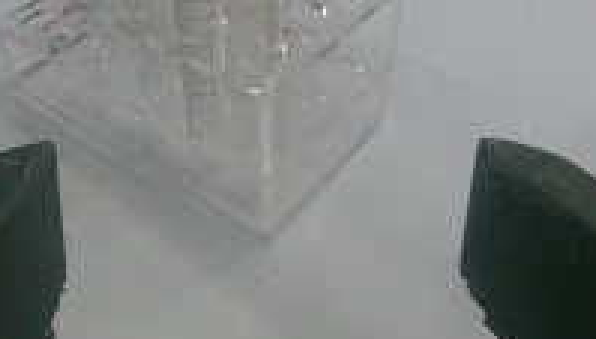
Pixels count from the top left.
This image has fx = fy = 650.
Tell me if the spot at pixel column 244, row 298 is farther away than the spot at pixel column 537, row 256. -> yes
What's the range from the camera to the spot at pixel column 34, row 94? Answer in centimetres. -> Around 29.2 centimeters.
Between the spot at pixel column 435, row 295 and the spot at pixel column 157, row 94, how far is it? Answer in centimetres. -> It's about 12.2 centimeters.
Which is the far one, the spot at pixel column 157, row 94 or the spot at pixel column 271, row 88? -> I think the spot at pixel column 157, row 94.
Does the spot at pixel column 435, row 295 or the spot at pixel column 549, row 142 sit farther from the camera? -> It's the spot at pixel column 549, row 142.
